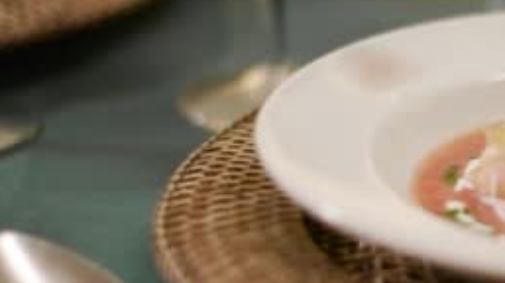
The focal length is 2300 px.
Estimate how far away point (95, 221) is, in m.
0.861
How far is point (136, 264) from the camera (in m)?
0.821
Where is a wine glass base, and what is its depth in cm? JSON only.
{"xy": [230, 95], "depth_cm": 100.1}
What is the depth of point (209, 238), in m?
0.762
